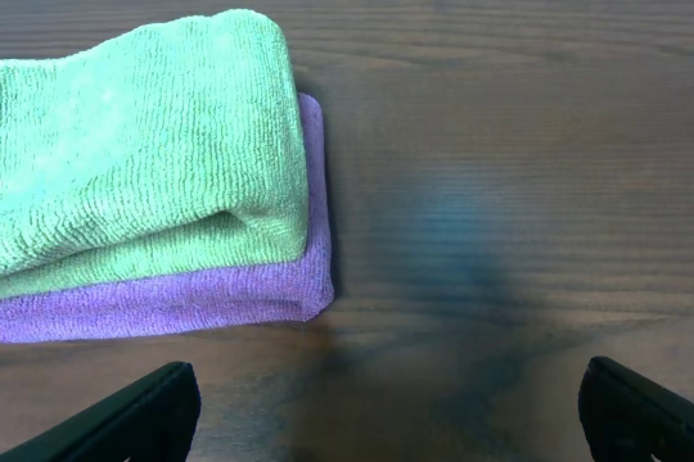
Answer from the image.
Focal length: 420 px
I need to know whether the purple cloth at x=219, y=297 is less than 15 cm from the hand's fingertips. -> yep
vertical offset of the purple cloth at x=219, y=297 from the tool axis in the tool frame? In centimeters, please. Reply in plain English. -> The up/down move of the end effector in its own frame that lines it up with the purple cloth at x=219, y=297 is 2.5 cm down.
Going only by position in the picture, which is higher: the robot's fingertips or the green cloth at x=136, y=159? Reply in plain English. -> In the picture, the green cloth at x=136, y=159 appears higher than the robot's fingertips.
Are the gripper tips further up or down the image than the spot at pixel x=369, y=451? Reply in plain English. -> In the image, the gripper tips appear further up.
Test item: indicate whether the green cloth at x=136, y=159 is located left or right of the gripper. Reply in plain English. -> The green cloth at x=136, y=159 is positioned to the gripper's left.
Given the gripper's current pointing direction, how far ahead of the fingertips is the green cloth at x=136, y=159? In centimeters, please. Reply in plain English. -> The along-axis distance from the fingertips to the green cloth at x=136, y=159 works out to 6.1 cm.
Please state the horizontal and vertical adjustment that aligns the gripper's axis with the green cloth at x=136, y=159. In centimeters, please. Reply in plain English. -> The alignment correction needed for the green cloth at x=136, y=159 in gripper coordinates is 7.9 cm left and 3.4 cm up.
